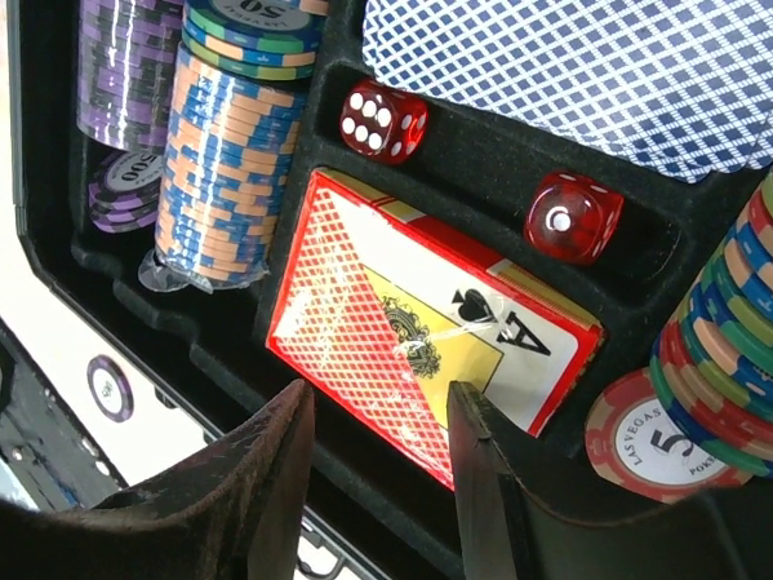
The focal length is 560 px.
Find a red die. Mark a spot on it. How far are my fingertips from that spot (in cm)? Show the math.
Where the fingertips would meet: pixel (382, 391), depth: about 14.9 cm
Red die: pixel (383, 115), depth: about 14.5 cm
Ahead = object depth - fingertip depth = 14.5 - 14.9 = -0.4 cm
Right of the fingertips: about 0.0 cm
Down from the fingertips: about -7.2 cm
Distance = sqrt(ahead^2 + right^2 + down^2) = sqrt((-0.4)^2 + 0.0^2 + (-7.2)^2) = 7.2 cm
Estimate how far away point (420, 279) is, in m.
0.15
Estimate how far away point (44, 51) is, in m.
0.18
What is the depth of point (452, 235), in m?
0.15
